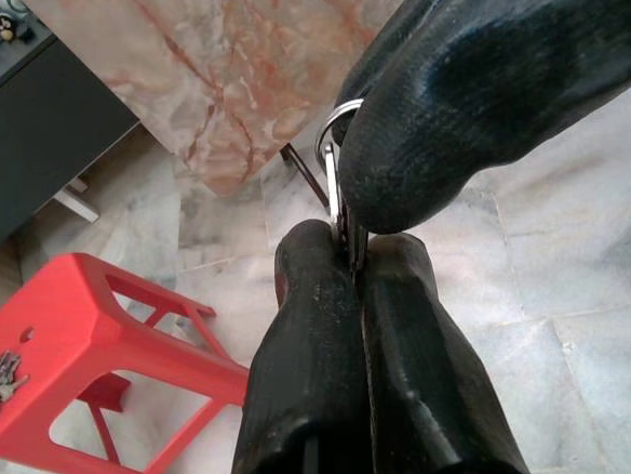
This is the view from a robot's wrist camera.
1. Need depth of the surface at (453,166) from the camera. Give it in centimetres.
around 6.1cm
2. Less than 14cm from the camera: is that where the surface at (374,173) is? Return a boolean.
true
3. How much depth separates the surface at (454,181) from the surface at (588,329), in centimetres?
around 69.6cm
4. Looking at this photo, what's the depth of the surface at (268,189), in centimetres?
around 131.1cm
5. depth from camera for the surface at (104,430)
Give it in centimetres.
around 93.3cm
